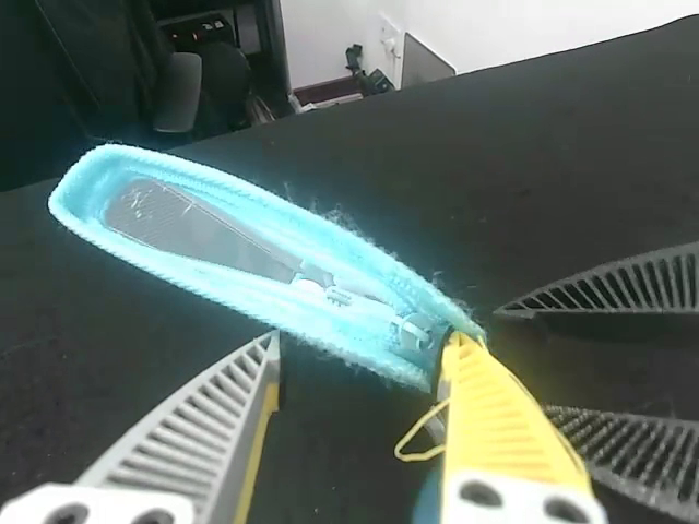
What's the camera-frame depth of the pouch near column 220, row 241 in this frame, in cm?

Around 15.1cm.

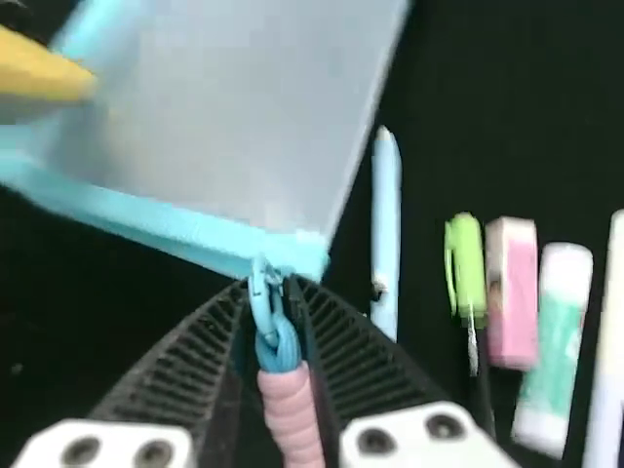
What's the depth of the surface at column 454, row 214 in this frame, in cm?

Around 20.8cm.

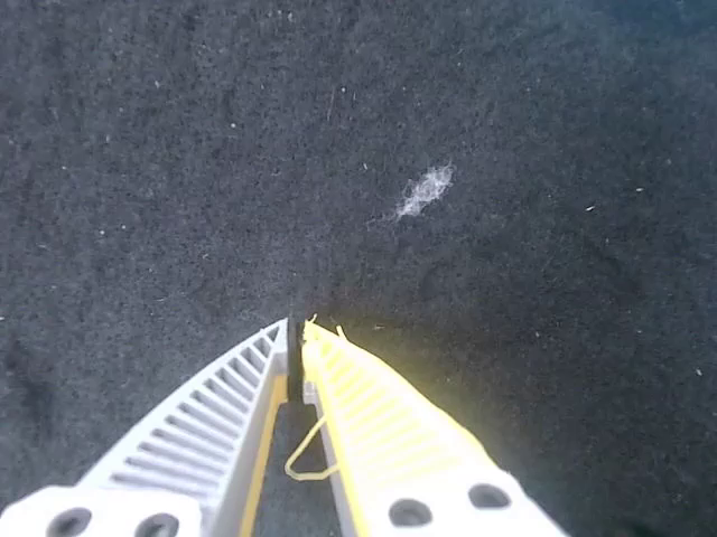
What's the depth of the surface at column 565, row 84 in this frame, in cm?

Around 13.7cm.

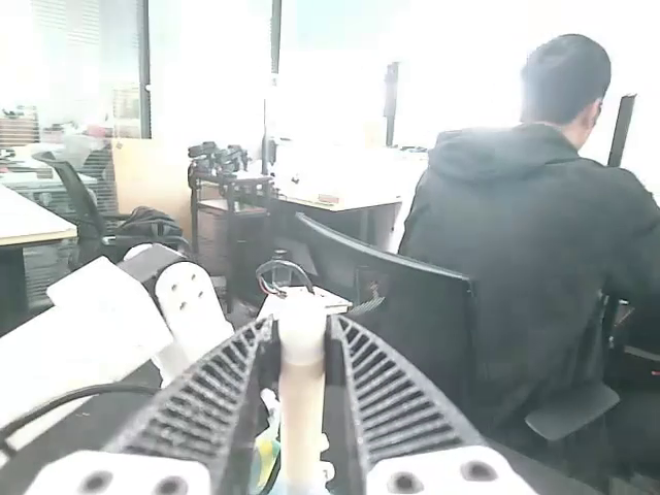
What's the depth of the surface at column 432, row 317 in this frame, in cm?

Around 78.2cm.

